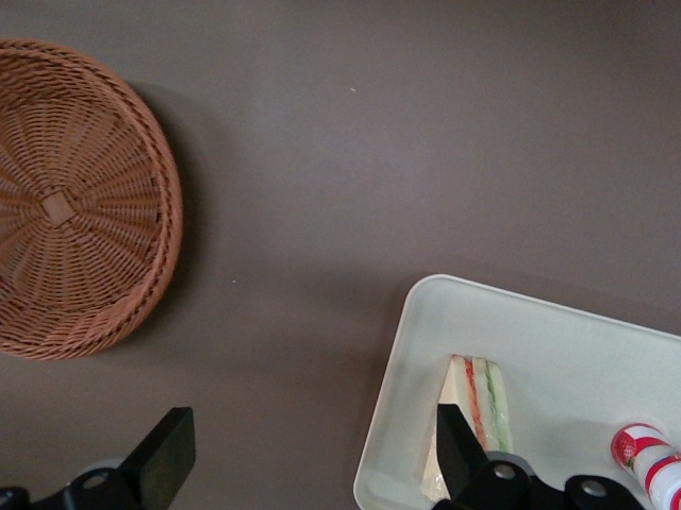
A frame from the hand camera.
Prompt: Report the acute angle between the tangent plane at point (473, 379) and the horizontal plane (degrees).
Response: roughly 44°

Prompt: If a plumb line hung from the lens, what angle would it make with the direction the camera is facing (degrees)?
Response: roughly 8°

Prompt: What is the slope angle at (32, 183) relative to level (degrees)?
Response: roughly 5°

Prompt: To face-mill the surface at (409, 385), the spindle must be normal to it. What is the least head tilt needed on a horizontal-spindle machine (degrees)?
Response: roughly 89°

